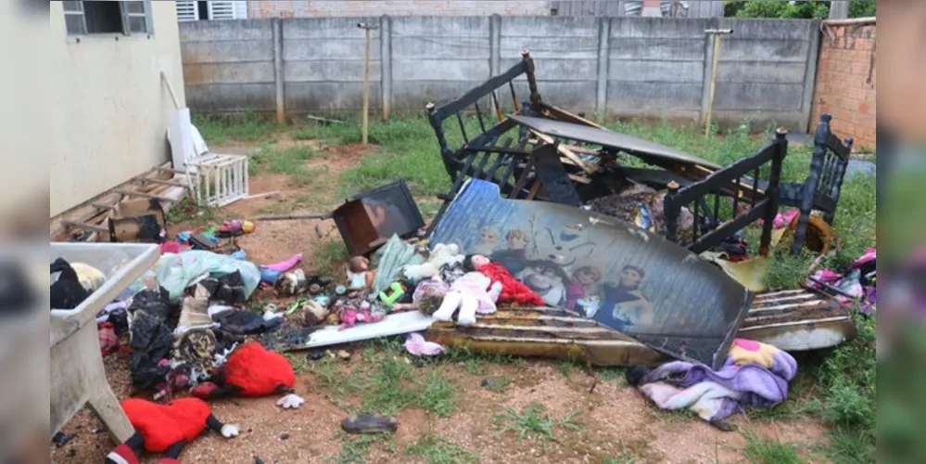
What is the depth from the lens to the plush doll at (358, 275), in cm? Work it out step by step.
Edges: (360, 255), (360, 291)
Real span across the view ≈ 25.3 cm
Span in pixels = 291 - 255 = 36 px
Focal length ≈ 670 px
Depth = focal length × real span / span in pixels = 670 × 25.3 / 36 = 470.9 cm
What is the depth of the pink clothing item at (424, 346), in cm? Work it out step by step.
Edges: (408, 335), (443, 353)
Real span across the view ≈ 23.0 cm
Span in pixels = √((443 - 408)² + (353 - 335)²) = 39 px
Depth = focal length × real span / span in pixels = 670 × 23.0 / 39 = 395.1 cm
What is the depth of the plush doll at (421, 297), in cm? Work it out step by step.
Edges: (392, 310), (448, 285)
Real span across the view ≈ 38.4 cm
Span in pixels = √((448 - 392)² + (310 - 285)²) = 61 px
Depth = focal length × real span / span in pixels = 670 × 38.4 / 61 = 421.8 cm
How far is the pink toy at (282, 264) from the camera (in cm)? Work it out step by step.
Edges: (260, 267), (302, 254)
Real span across the view ≈ 34.2 cm
Span in pixels = √((302 - 260)² + (267 - 254)²) = 44 px
Depth = focal length × real span / span in pixels = 670 × 34.2 / 44 = 520.8 cm
